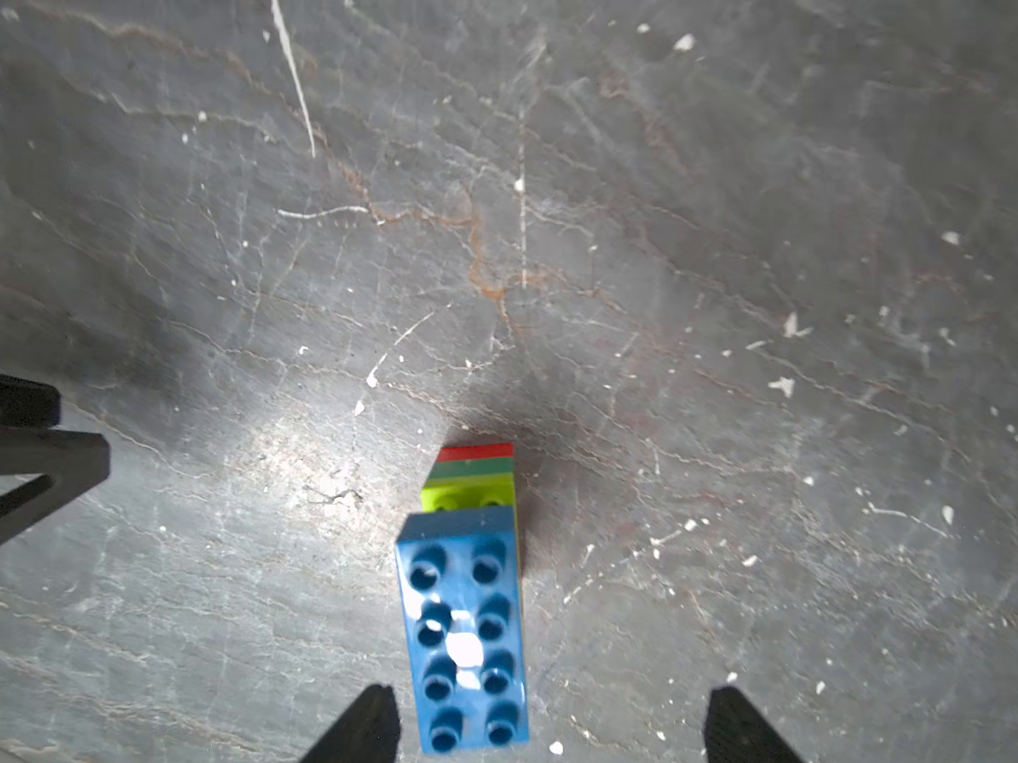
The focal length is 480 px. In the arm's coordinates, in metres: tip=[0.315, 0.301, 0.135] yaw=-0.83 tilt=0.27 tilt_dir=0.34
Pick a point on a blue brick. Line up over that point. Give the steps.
Blue brick: at (457, 548)
Spot straight below the gripper: (535, 488)
Gap right in the picture ≈ -0.025 m
Gap up in the picture ≈ 0.013 m (as if seen from straight overhead; perspective puts the point's pixel below the landing spot)
Picture right, in the arm's axes = (cos(yaw), sin(yaw)) = (cos(-0.83), sin(-0.83)) = (0.675, -0.738)
Picture up, in the arm's axes = (-sin(yaw), cos(yaw)) = (0.738, 0.675)
Move = gap right × picture right + gap up × picture up = -0.025 × (0.675, -0.738) + 0.013 × (0.738, 0.675) = (-0.007, 0.027) m
Target = tip + move = (0.315, 0.301) + (-0.007, 0.027) = (0.308, 0.328) m
Distance to move = √((-0.007)² + 0.027²) = 0.028 m
Lined up already (within 0.02 m)? 0.028 ≥ 0.02, so no
